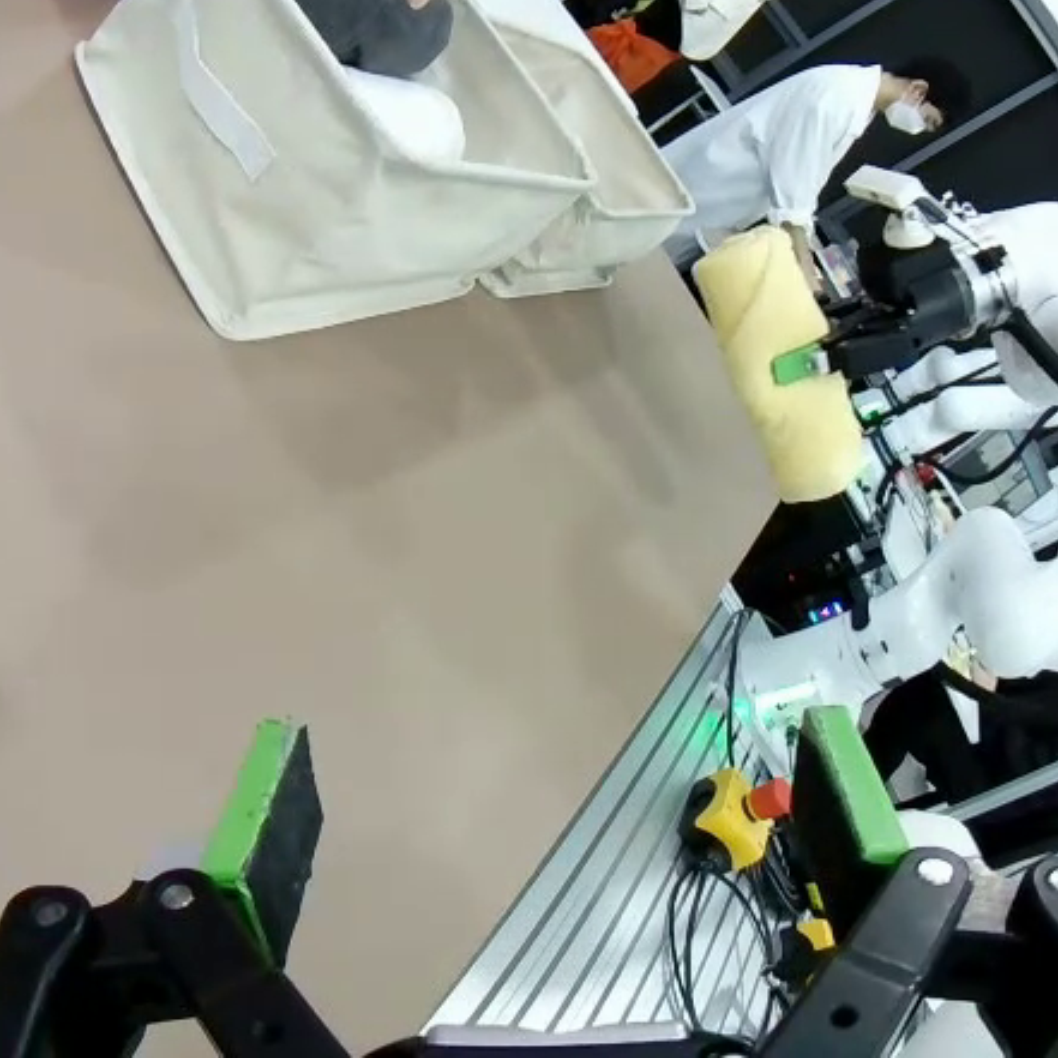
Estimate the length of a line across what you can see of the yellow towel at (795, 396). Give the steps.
Actual span ≈ 20.9 cm
Edge pixels: (737, 235), (831, 495)
Apparent span = √((831 − 737)² + (495 − 235)²) = 276 px
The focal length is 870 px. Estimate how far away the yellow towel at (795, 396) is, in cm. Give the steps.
Depth = focal length × actual span / apparent span = 870 × 20.9 / 276 = 65.9 cm
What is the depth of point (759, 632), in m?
1.18
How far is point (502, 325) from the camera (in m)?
0.67
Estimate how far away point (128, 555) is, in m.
0.32
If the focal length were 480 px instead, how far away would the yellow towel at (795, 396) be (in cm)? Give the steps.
Depth = focal length × actual span / apparent span = 480 × 20.9 / 276 = 36.3 cm
